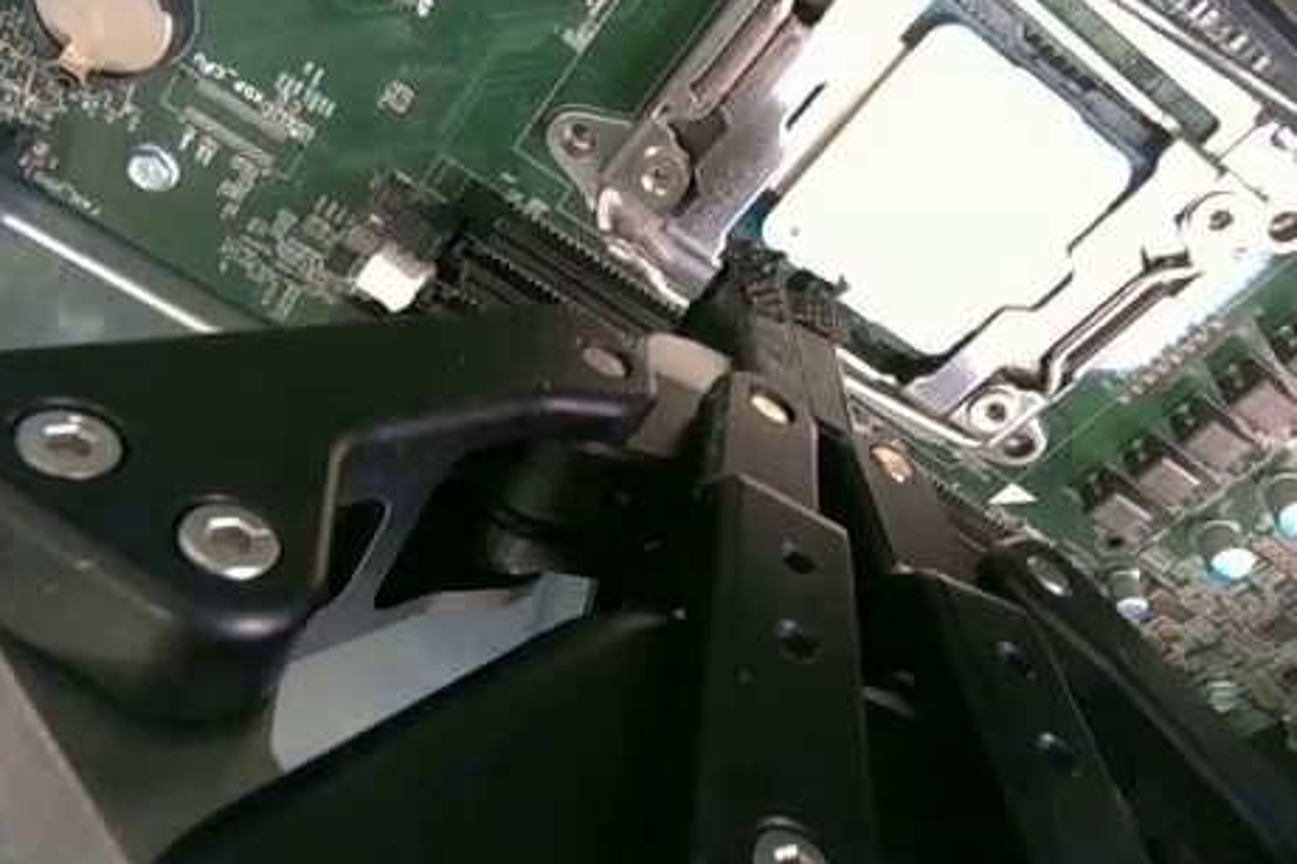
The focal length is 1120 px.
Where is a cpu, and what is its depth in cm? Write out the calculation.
Position in the image: (949, 173)
Opposite edges: (859, 313), (1043, 86)
Size in the image = sqrt((1043 - 859)^2 + (313 - 86)^2) = 292 px
Actual size ≈ 4.3 cm
Distance = focal length * actual size / size in the image = 1120 * 4.3 / 292 = 16.5 cm
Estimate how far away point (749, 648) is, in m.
0.08
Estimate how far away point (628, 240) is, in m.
0.17
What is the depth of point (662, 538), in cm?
10.7
